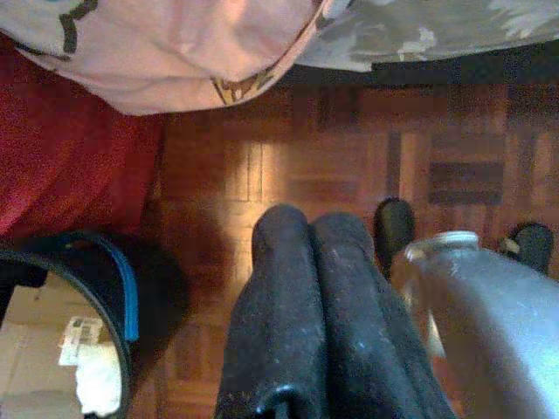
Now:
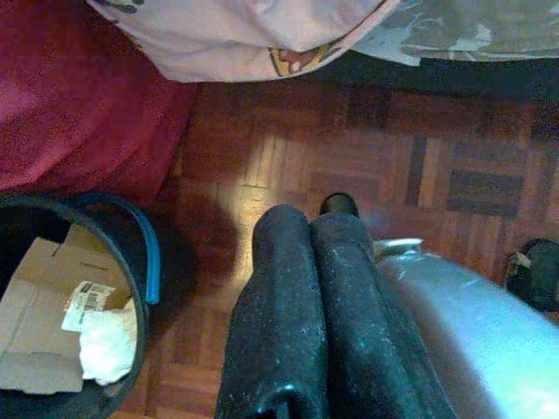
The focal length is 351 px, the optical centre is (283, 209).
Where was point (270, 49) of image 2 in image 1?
[212, 78]
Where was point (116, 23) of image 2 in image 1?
[56, 71]
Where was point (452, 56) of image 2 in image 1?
[402, 58]
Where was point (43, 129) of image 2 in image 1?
[0, 185]
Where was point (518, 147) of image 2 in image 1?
[494, 132]
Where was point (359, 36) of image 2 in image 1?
[291, 61]
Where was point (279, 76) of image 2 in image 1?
[224, 104]
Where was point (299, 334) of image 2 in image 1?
on the gripper
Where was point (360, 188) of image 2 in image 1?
[340, 191]
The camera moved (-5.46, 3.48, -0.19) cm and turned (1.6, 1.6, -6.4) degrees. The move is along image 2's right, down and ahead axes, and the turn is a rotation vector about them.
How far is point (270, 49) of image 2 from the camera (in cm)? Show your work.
Same point in image 1: (212, 78)
Lens distortion: small
With the camera's turn undone = (212, 78) rotated by (-1.6, -1.6, 6.4) degrees = (217, 81)
Parallax in x = 217 - 270 = -53 px
Pixels from centre = 217 - 283 = -66 px
Depth = (focal length * move right - pixels from centre * move ahead) / parallax = (351 * (-5.46) - (-66) * (-0.19)) / (-53) = (-1916.46 - 12.54) / (-53) = -1929 / (-53) = 36.4 cm
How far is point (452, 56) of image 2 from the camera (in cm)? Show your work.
Same point in image 1: (402, 58)
Lens distortion: small
With the camera's turn undone = (402, 58) rotated by (-1.6, -1.6, 6.4) degrees = (405, 84)
Parallax in x = 405 - 452 = -47 px
Pixels from centre = 405 - 283 = 122 px
Depth = (focal length * move right - pixels from centre * move ahead) / parallax = (351 * (-5.46) - 122 * (-0.19)) / (-47) = (-1916.46 - (-23.18)) / (-47) = -1893.28 / (-47) = 40.3 cm
